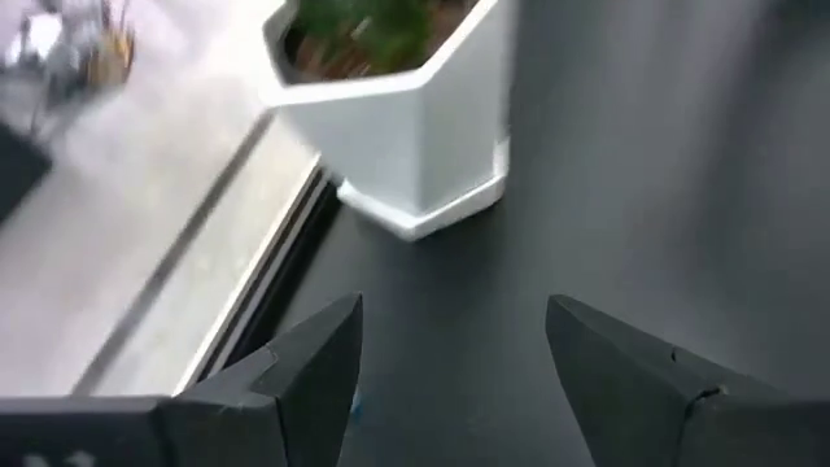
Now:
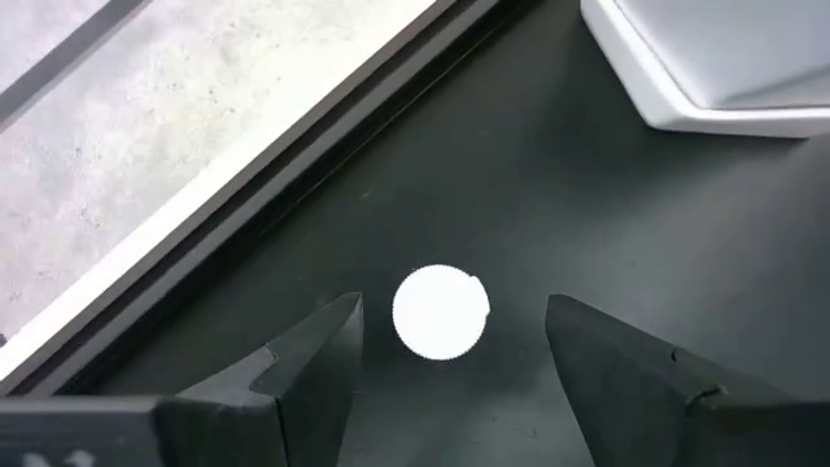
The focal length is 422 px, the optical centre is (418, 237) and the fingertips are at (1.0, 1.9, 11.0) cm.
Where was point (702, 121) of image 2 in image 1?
[426, 222]
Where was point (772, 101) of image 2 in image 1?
[451, 196]
